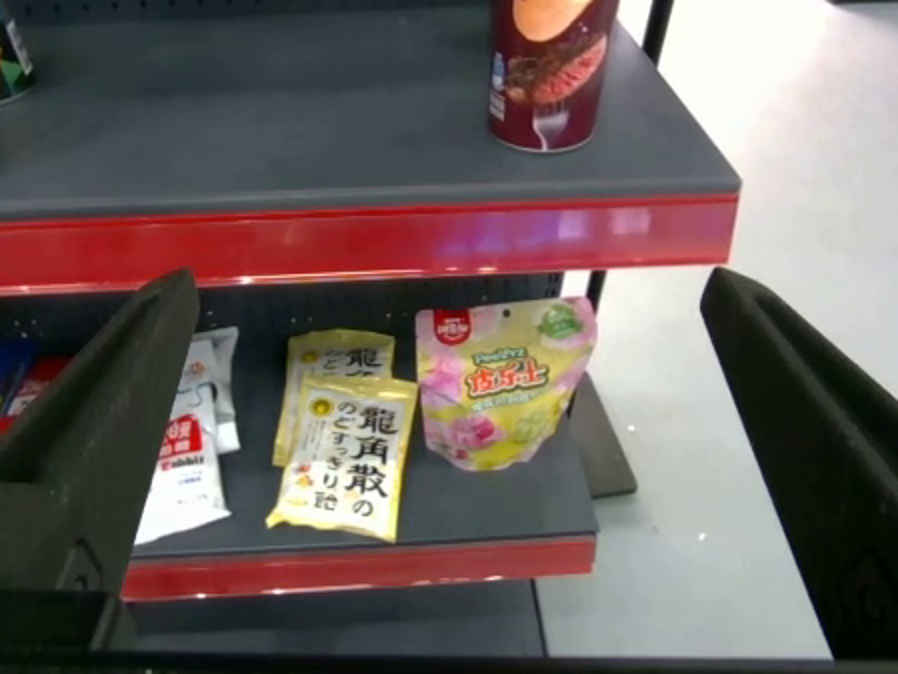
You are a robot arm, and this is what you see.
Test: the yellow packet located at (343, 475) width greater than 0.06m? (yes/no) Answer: Yes.
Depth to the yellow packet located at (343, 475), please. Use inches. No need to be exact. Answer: 28in.
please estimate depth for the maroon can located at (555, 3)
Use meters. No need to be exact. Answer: 0.33m.
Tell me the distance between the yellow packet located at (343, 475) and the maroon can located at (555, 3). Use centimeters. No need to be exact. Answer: 52cm.
